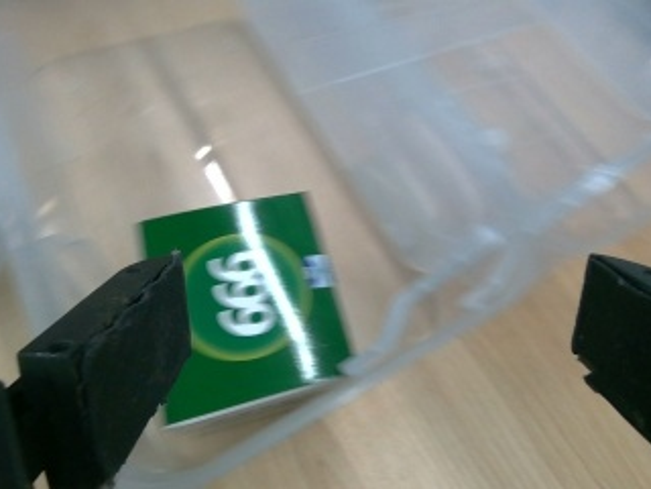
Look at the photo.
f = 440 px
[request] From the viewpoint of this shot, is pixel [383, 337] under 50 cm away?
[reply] yes
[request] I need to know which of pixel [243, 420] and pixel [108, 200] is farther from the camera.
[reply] pixel [108, 200]
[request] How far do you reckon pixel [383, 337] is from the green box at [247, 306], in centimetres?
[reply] roughly 8.8 cm
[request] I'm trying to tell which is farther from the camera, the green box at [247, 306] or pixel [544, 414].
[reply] pixel [544, 414]
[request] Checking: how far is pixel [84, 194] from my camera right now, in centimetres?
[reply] roughly 28.2 cm
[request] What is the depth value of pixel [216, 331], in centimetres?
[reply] roughly 21.3 cm
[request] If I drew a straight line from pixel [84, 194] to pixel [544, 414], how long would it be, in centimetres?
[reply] roughly 30.9 cm
